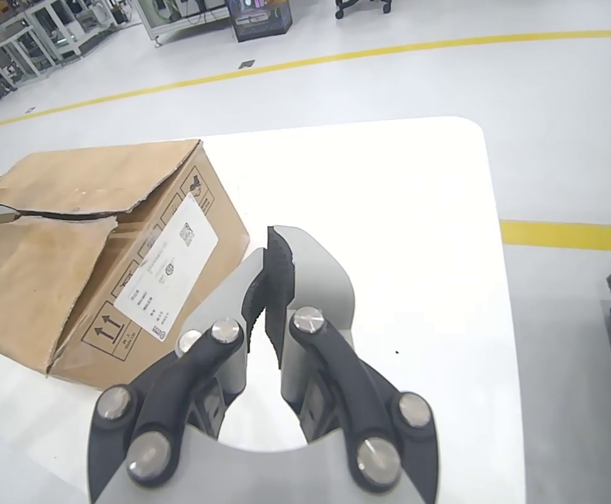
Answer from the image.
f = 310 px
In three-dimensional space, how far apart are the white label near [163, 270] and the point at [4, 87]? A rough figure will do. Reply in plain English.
My estimate is 620cm.
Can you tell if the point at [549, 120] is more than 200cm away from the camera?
no
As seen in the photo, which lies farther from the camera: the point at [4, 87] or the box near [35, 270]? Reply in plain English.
The point at [4, 87] lies farther out.
